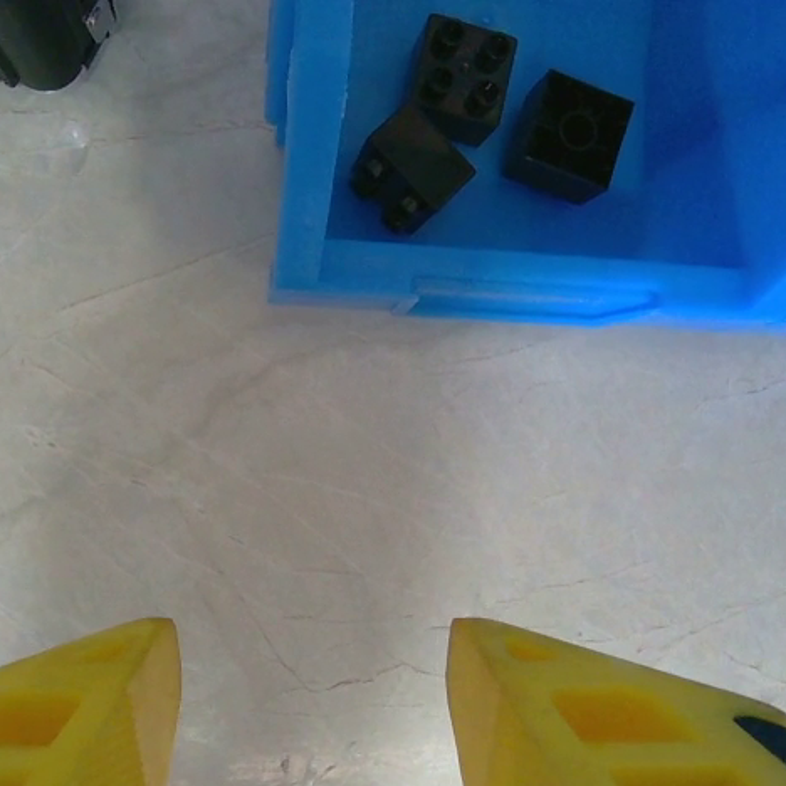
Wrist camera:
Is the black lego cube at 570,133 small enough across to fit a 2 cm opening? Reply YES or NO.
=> NO
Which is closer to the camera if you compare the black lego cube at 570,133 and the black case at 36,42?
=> the black case
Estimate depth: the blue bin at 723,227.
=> about 19.9 cm
